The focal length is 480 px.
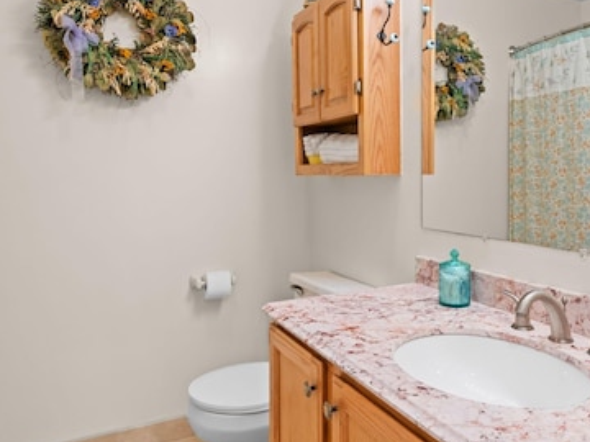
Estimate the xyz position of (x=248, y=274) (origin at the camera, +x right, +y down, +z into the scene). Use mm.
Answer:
(-219, 259, 2544)

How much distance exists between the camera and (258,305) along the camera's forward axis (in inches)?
102

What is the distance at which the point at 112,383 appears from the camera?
2354 millimetres

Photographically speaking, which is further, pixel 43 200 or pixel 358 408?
pixel 43 200

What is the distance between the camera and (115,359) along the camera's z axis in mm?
2352

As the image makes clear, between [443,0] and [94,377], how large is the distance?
211 cm

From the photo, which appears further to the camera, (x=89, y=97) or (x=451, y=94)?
(x=89, y=97)

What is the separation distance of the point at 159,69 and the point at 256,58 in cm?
51

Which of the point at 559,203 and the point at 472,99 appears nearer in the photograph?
the point at 559,203

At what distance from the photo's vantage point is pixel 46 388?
2.26m

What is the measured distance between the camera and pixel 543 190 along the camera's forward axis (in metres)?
1.22

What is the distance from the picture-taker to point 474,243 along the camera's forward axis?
1478 millimetres

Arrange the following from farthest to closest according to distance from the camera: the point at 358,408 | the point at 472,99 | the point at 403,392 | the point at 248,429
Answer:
the point at 248,429 > the point at 472,99 > the point at 358,408 > the point at 403,392

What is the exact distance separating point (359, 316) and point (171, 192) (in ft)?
4.38

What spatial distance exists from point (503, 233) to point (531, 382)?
442mm

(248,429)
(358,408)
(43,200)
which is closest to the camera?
(358,408)

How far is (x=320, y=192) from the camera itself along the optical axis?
2.49 m

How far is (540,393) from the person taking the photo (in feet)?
3.40

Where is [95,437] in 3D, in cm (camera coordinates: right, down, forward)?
(-83, 92, 233)

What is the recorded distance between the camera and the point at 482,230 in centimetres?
144

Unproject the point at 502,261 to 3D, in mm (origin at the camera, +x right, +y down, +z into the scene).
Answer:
(615, 118, 1376)

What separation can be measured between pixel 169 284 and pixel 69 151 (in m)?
0.73

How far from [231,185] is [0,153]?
37.0 inches
